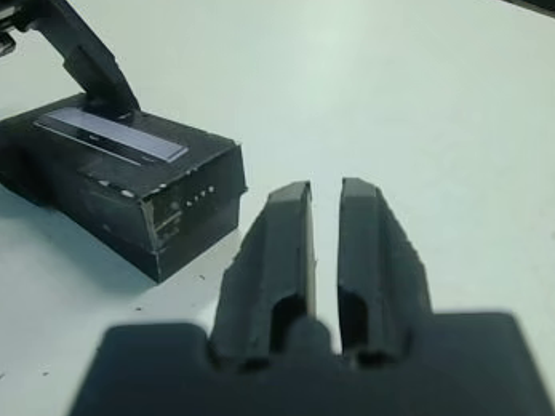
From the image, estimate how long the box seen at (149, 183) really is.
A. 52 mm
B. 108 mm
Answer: B. 108 mm
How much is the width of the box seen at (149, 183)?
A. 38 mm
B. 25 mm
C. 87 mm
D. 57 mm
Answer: D. 57 mm
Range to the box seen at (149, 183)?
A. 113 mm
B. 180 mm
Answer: B. 180 mm
